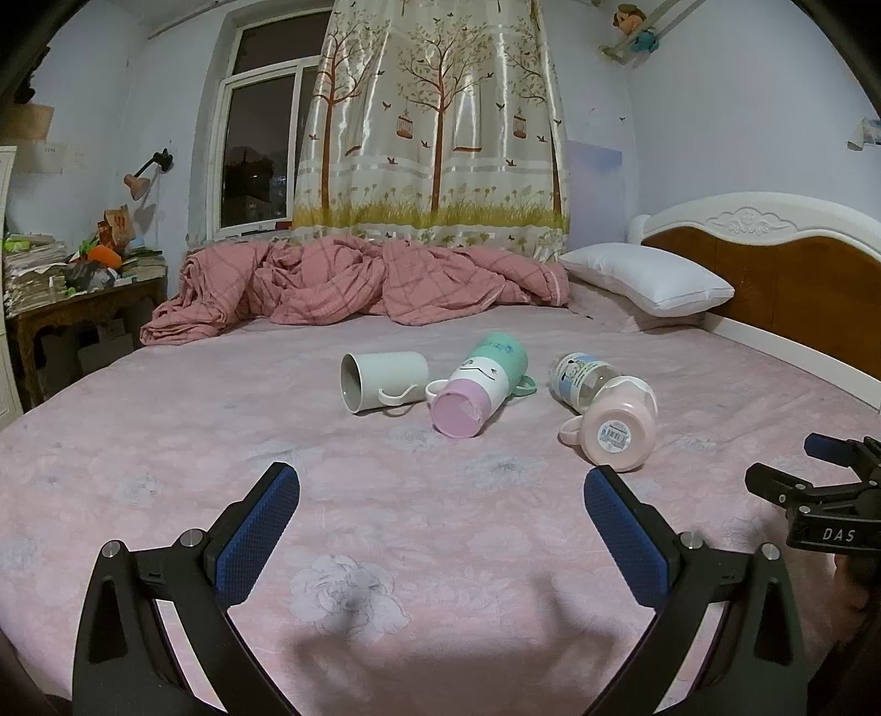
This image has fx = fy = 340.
Query: If the gripper were directly over the white mug at (383, 381) but should be over the pale pink mug at (620, 431), which way should it shift to correct the error, left or right?
Result: right
Query: Suppose a laser rangefinder on the camera measures both. Which reflection returns sooner, the pale pink mug at (620, 431) or the white mug at (383, 381)?
Result: the pale pink mug
Query: Tap the white mug at (383, 381) on its side farthest from the pale pink mug at (620, 431). Does it scoot left or right as the camera sees it?
Result: right
Query: Of the statements the pale pink mug at (620, 431) is nearer or the white mug at (383, 381) is nearer, regarding closeness to the lens, which one holds?
Result: the pale pink mug is nearer
Query: If the photo were rotated a quarter turn counterclockwise, would the white pillow at (650, 278) end up nearer the bottom or top?
Result: top
